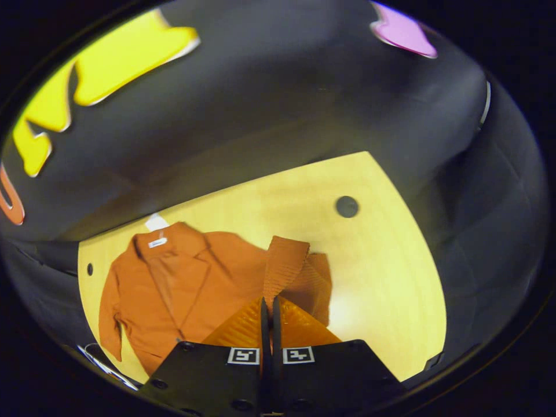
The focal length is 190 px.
Can you see whether the point at column 306, row 158 or the point at column 280, row 276 is farther from the camera? the point at column 306, row 158
camera to the point at column 179, row 265 distance pls roughly 0.356 meters
How far is the point at column 380, row 97 from me, looking through this camera? roughly 0.248 meters
Under 0.14 meters from the camera, the point at column 337, row 132? (yes/no) no
Distance of the point at column 355, row 165 from the lens? roughly 0.453 meters
Give me the range from the camera to the point at column 177, row 206. roughly 0.451 meters
